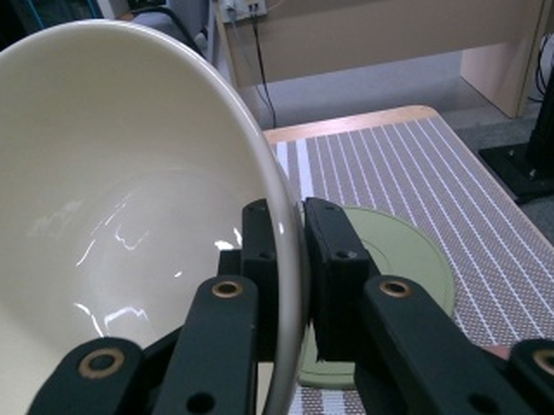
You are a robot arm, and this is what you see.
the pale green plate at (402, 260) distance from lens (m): 0.272
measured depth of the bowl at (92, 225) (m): 0.175
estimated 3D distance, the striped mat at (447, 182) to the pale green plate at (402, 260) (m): 0.110
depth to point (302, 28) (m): 1.440
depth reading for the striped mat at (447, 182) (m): 0.341
